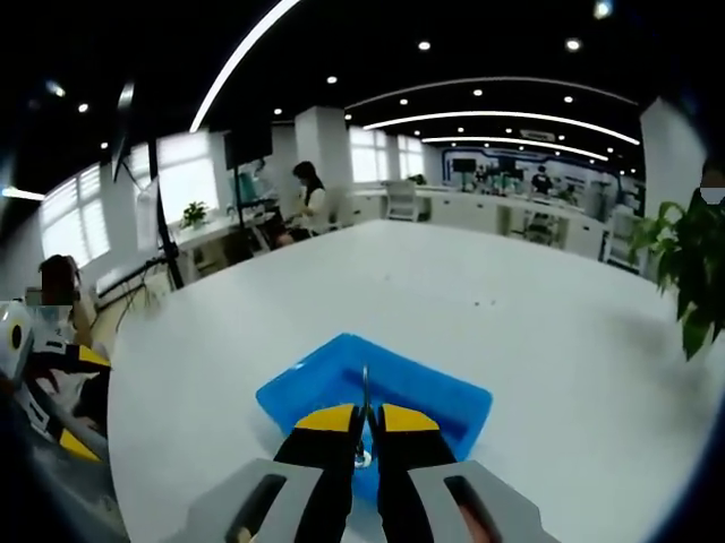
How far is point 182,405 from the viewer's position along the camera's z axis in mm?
212

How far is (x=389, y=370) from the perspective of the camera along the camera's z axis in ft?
0.745

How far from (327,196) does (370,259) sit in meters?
1.911

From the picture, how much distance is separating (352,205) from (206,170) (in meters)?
2.891

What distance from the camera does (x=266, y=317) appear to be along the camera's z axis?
39.9cm

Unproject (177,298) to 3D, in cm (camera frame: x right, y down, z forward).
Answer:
(-51.4, 2.1, 50.9)

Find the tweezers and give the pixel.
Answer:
(366, 386)

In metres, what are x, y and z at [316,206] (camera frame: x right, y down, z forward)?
(-0.453, -0.778, 2.099)

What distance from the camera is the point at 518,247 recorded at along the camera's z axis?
26.49 inches

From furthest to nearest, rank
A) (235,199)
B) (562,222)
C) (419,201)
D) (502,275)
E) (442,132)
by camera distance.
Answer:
(442,132) → (419,201) → (562,222) → (235,199) → (502,275)

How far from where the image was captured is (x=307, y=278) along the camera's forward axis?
54.1 centimetres

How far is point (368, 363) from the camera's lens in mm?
243

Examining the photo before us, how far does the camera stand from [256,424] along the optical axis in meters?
0.204

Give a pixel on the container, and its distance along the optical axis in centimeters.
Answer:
(442, 396), 19.2 centimeters

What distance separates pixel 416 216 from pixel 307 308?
106.53 inches

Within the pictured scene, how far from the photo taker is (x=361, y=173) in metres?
5.192

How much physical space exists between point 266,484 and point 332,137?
4719mm

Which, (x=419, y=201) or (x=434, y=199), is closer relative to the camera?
(x=434, y=199)

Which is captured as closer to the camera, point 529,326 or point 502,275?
point 529,326
